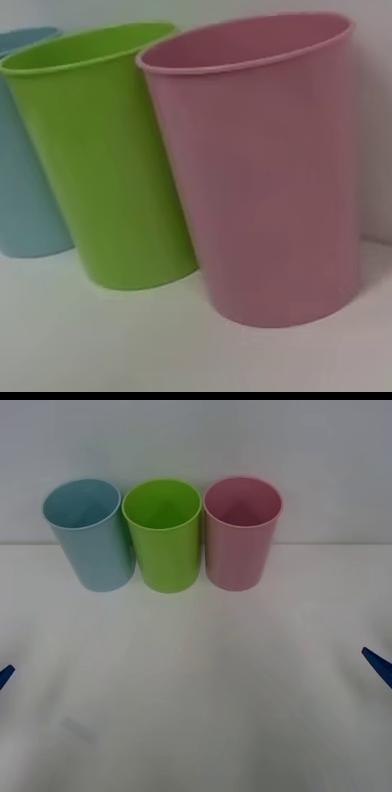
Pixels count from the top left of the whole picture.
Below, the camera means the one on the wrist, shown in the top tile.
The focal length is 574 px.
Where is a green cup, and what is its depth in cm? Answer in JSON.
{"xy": [99, 156], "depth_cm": 48.9}
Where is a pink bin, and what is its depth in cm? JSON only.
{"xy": [259, 169], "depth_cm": 40.5}
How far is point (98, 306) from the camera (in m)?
0.56
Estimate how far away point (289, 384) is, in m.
0.43
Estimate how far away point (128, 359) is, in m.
0.49
